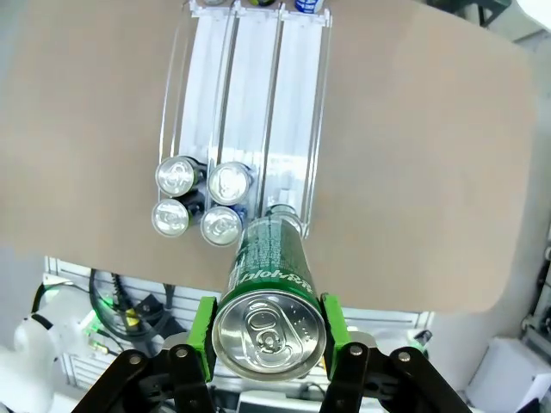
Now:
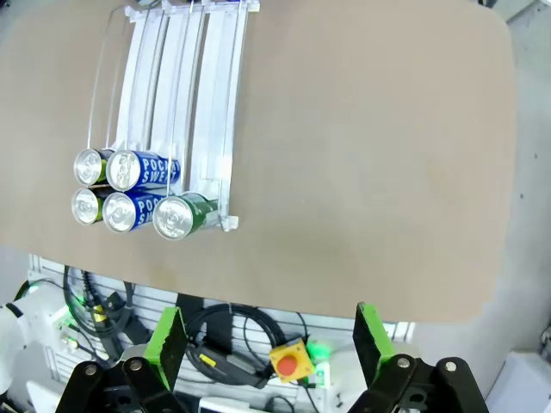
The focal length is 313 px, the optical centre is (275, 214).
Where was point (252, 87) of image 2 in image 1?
[328, 102]
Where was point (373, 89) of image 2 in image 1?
[430, 114]
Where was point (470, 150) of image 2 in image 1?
[498, 169]
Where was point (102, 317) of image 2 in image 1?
[135, 321]
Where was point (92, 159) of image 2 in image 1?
[180, 168]
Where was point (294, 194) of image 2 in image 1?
[361, 203]
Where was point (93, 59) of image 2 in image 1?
[146, 52]
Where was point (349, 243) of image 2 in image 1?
[403, 247]
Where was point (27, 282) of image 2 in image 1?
[42, 286]
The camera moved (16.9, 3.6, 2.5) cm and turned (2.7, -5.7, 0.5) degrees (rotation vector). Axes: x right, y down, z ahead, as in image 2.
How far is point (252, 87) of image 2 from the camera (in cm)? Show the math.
Same point in image 1: (328, 102)
Lens distortion: too large to triangulate
Depth by eye ≈ 46.1 cm
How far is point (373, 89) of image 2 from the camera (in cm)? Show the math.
Same point in image 1: (430, 114)
Lens distortion: too large to triangulate
Depth by eye ≈ 44.4 cm
